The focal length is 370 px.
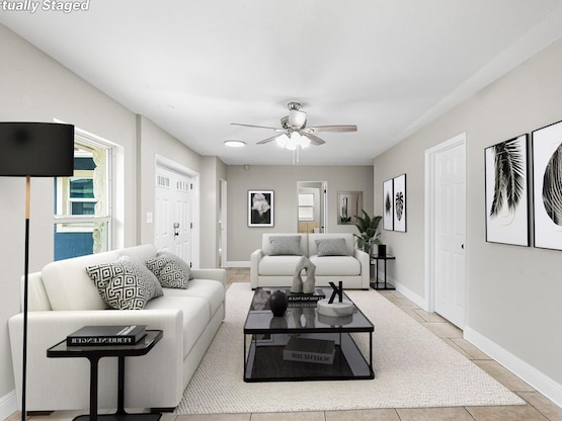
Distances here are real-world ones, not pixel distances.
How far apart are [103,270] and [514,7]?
298cm

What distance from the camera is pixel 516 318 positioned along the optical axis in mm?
2748

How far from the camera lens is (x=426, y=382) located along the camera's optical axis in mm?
2605

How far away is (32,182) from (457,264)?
154 inches

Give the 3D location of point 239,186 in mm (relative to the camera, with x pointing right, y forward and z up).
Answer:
(-933, 8457, 540)

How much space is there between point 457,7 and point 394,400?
93.2 inches

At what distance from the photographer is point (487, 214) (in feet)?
10.3

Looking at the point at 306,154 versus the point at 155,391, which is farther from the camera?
the point at 306,154

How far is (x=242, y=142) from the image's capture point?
18.4 feet

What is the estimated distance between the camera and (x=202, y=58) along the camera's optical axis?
107 inches

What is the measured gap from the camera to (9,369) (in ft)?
7.65

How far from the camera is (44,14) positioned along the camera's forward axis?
2.20m

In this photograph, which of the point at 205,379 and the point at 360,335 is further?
the point at 360,335

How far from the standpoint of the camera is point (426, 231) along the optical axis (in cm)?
460

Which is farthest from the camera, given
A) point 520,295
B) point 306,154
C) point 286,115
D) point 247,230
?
point 247,230

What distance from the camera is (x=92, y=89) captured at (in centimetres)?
335

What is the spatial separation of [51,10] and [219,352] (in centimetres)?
270

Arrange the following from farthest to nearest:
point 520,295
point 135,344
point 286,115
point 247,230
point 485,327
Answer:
point 247,230, point 286,115, point 485,327, point 520,295, point 135,344

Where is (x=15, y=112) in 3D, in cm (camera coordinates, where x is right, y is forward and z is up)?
(-166, 240, 61)

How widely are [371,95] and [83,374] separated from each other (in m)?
3.15

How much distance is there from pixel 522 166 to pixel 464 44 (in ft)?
3.21

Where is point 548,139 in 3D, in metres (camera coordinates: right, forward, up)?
(1.75, 2.36, 0.47)
